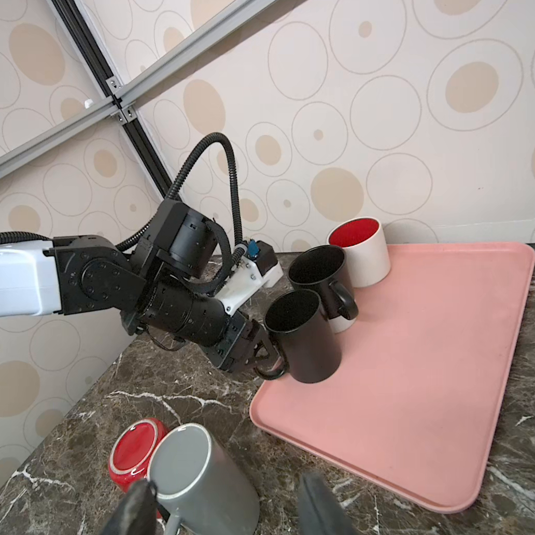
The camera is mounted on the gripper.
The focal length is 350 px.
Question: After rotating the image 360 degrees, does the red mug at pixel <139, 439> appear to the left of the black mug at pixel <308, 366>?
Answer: yes

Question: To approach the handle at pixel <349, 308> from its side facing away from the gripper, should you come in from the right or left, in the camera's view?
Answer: right

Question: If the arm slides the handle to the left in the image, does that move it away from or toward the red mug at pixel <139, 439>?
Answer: toward

